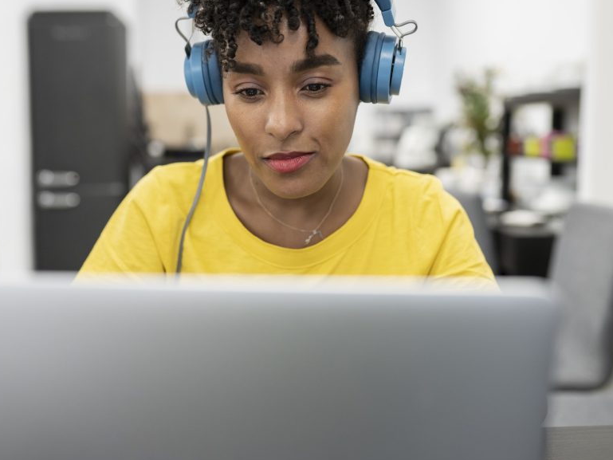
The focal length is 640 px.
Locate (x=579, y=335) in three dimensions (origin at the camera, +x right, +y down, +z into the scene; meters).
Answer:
(0.77, 0.30, 1.85)

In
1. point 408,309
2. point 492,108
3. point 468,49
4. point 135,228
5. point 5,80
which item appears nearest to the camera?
point 408,309

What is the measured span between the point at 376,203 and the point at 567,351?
1108mm

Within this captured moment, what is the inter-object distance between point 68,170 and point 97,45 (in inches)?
25.2

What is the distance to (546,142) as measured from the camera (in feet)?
10.3

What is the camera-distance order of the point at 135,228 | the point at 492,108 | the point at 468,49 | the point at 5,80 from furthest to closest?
1. the point at 468,49
2. the point at 492,108
3. the point at 5,80
4. the point at 135,228

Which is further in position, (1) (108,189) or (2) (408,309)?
(1) (108,189)

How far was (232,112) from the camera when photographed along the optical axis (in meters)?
0.93

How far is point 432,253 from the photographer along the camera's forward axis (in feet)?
3.30

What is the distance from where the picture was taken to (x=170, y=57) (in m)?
7.61

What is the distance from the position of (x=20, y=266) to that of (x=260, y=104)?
107 inches

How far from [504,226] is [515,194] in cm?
90

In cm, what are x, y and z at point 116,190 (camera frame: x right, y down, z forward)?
(-98, -21, 325)

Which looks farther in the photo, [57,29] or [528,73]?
[528,73]

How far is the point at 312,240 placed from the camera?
1023 millimetres

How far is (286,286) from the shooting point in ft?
1.40

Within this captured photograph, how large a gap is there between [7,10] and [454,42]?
16.7 ft

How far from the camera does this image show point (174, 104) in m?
5.59

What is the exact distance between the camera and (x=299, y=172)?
93 cm

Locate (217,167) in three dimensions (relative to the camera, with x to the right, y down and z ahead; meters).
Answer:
(-0.15, -0.11, 1.09)

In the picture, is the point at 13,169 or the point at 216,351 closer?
the point at 216,351

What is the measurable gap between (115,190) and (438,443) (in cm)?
303

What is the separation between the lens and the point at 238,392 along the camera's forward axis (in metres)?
0.44
